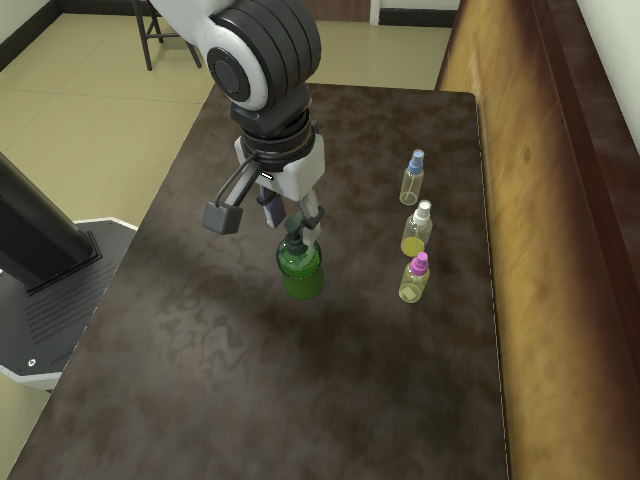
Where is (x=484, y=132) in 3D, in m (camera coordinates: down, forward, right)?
(-0.218, 0.756, 0.333)

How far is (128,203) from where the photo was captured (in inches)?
66.51

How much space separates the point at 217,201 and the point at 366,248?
14.11 inches

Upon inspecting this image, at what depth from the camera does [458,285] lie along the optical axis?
22.60 inches

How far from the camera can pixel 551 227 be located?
0.448 meters

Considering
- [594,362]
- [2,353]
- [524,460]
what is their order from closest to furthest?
[594,362] → [524,460] → [2,353]

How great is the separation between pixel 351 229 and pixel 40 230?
3.042 feet

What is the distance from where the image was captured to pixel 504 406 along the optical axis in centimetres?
49.8

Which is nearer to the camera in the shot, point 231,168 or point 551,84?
point 551,84

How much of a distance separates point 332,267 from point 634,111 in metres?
0.415

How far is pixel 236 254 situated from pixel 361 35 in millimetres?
2214

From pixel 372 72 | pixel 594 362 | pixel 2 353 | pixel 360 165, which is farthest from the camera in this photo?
pixel 372 72

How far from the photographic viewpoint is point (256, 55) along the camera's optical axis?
242 mm

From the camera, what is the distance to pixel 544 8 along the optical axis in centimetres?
55.8

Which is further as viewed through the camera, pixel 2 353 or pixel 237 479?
pixel 2 353

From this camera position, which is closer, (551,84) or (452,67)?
(551,84)

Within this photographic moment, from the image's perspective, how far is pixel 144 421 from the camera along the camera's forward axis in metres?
0.490

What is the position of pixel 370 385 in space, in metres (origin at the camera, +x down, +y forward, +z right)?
(0.195, 0.501, 0.068)

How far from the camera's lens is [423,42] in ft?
7.486

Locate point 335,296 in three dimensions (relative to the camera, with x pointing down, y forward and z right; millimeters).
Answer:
(87, 574, 24)

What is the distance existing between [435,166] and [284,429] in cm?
52.0

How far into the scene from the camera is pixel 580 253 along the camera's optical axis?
38.4 centimetres

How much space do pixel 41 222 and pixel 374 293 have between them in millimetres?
976
